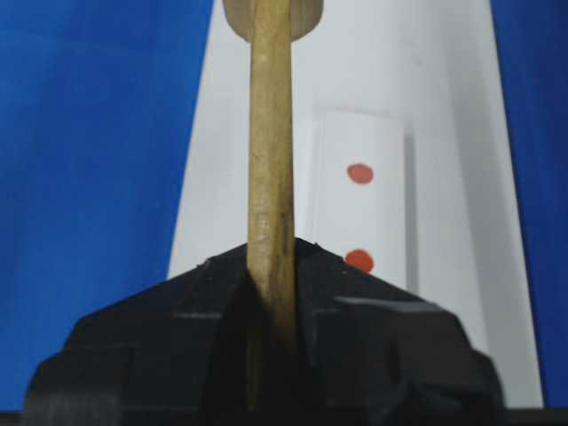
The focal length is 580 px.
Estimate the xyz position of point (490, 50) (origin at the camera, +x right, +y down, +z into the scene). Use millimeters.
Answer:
(167, -136, 458)

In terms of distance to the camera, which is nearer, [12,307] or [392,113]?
[12,307]

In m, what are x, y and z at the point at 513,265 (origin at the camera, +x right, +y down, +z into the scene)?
(0.150, 0.029, 0.372)

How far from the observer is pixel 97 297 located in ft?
1.134

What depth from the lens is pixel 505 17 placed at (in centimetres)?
47.5

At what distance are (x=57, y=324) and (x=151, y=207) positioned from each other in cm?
9.2

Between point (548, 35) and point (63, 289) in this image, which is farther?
point (548, 35)

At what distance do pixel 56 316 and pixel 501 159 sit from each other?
12.37 inches

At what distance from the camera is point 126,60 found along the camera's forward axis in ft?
1.414

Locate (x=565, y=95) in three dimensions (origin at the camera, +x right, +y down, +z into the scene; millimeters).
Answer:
(218, -96, 439)

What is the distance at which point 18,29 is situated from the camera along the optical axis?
0.440 m

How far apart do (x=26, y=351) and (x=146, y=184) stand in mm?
126

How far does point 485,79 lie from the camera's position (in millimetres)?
443

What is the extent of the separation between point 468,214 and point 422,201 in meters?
0.031

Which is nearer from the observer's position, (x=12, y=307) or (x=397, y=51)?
(x=12, y=307)

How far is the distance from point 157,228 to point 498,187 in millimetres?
233

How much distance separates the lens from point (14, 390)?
0.319m

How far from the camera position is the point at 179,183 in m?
0.385

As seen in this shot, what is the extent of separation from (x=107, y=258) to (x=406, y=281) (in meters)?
0.183

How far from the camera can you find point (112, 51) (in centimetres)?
43.5

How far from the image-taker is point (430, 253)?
37.2 cm
